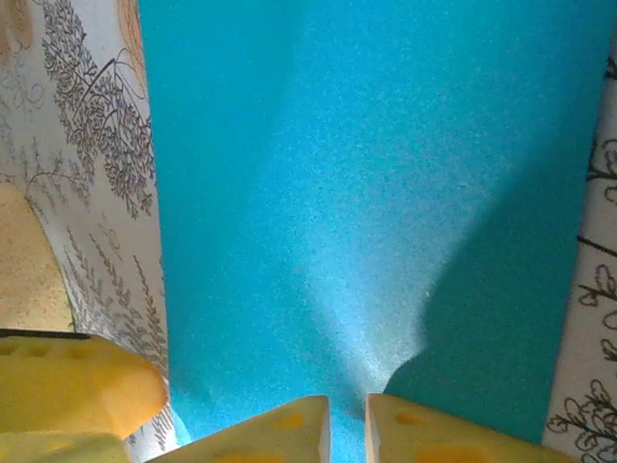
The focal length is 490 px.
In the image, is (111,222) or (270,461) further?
(111,222)

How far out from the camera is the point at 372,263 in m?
0.080

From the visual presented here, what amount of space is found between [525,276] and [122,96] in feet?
0.385

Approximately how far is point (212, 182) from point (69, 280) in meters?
0.172

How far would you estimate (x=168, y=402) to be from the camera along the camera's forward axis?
0.190m

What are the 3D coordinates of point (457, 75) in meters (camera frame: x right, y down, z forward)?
(0.018, -0.019, 0.059)

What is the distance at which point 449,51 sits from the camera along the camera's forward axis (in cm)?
5.9

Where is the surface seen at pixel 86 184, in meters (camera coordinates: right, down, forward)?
(-0.081, -0.017, 0.183)

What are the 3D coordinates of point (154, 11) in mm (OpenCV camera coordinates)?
(-34, -48, 109)

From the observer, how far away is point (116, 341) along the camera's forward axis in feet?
0.715

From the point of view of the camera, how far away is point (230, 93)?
97 mm

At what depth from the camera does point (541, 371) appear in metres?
0.062

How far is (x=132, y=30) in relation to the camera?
120 mm

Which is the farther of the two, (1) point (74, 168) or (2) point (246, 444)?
(1) point (74, 168)

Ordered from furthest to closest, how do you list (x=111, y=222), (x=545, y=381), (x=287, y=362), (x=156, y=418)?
1. (x=156, y=418)
2. (x=111, y=222)
3. (x=287, y=362)
4. (x=545, y=381)

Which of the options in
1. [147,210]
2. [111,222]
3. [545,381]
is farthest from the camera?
[111,222]

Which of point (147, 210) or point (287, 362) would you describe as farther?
point (147, 210)

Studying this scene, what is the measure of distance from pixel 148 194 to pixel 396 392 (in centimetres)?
9.3

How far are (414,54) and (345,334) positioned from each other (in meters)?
0.051

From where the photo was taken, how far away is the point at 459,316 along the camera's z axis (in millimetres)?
70

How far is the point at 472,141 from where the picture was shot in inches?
2.37

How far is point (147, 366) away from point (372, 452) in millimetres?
100
